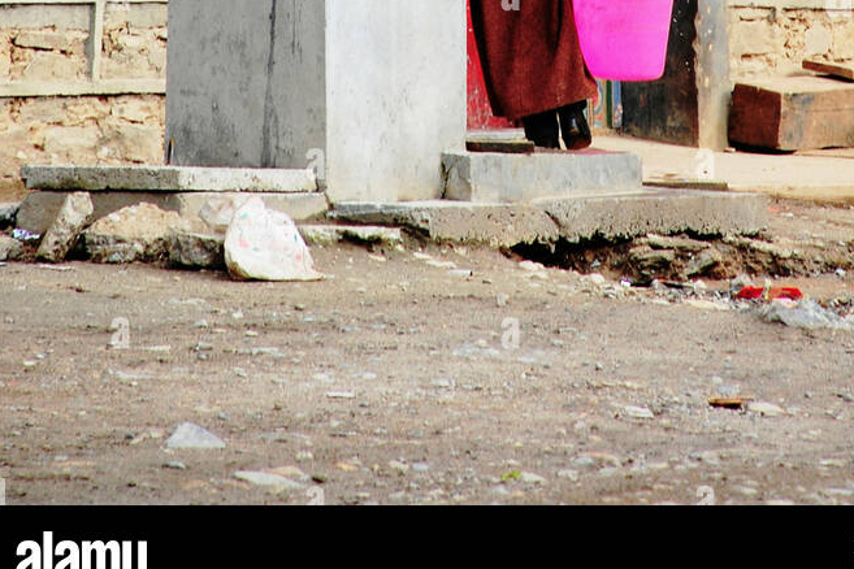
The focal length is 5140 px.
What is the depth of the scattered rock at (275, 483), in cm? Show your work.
Opposite edges: (234, 472), (305, 490)
Real span ~ 13.8 cm
Span in the image = sqrt((305 - 234)**2 + (490 - 472)**2) = 73 px
Depth = focal length * real span / span in the image = 5140 * 13.8 / 73 = 971.7 cm
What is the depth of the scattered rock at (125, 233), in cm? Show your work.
Opposite edges: (84, 231), (179, 231)
Real span ~ 26.7 cm
Span in the image = 179 - 84 = 95 px
Depth = focal length * real span / span in the image = 5140 * 26.7 / 95 = 1444.6 cm
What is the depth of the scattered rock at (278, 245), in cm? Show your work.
Opposite edges: (223, 258), (313, 258)
Real span ~ 24.4 cm
Span in the image = 313 - 223 = 90 px
Depth = focal length * real span / span in the image = 5140 * 24.4 / 90 = 1393.5 cm
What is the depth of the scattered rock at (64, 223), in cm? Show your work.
Opposite edges: (86, 193), (47, 262)
Real span ~ 22.9 cm
Span in the image = sqrt((86 - 47)**2 + (262 - 193)**2) = 79 px
Depth = focal length * real span / span in the image = 5140 * 22.9 / 79 = 1489.9 cm
